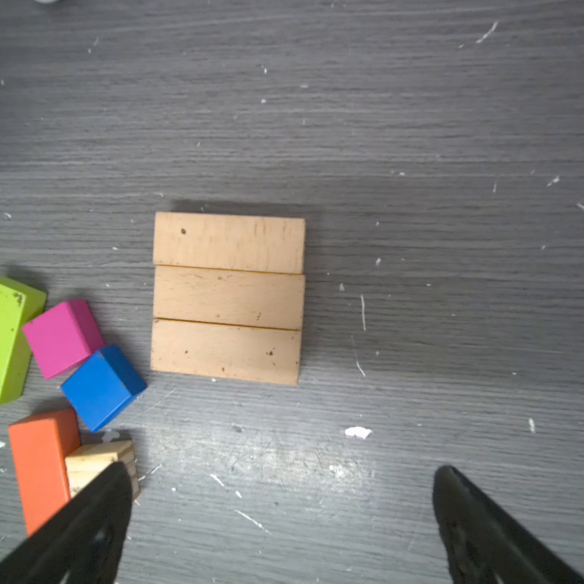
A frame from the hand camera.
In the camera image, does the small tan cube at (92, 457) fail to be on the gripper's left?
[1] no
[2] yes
[1]
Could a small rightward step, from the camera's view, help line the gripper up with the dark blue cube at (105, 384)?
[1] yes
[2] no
[2]
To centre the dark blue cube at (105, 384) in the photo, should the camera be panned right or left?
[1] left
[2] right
[1]
